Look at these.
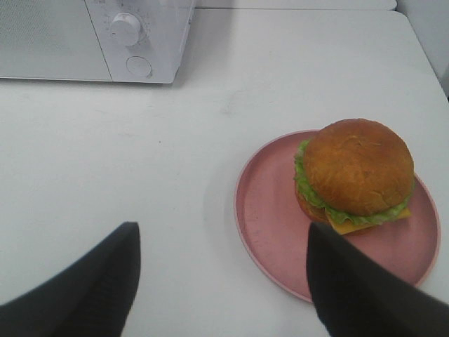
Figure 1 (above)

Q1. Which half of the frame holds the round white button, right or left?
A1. left

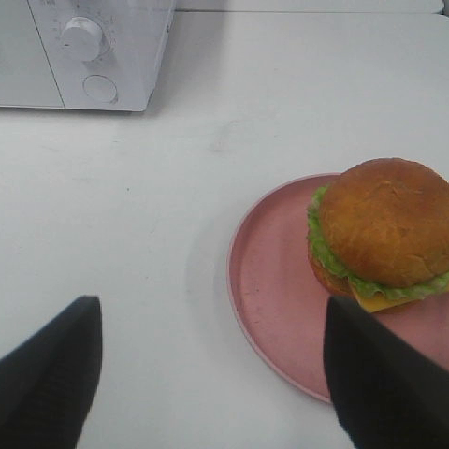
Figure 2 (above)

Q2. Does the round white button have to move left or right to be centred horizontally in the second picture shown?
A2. right

